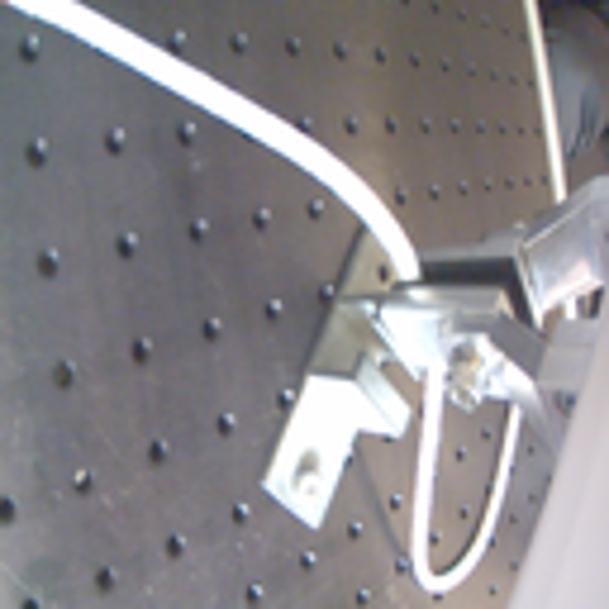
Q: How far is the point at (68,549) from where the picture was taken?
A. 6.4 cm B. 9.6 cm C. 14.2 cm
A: C. 14.2 cm
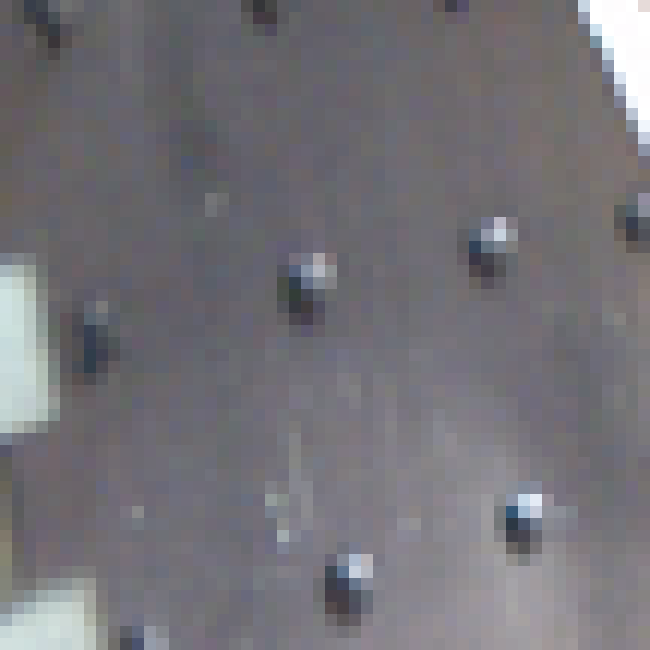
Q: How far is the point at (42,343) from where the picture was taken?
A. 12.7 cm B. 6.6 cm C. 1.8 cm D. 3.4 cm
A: A. 12.7 cm
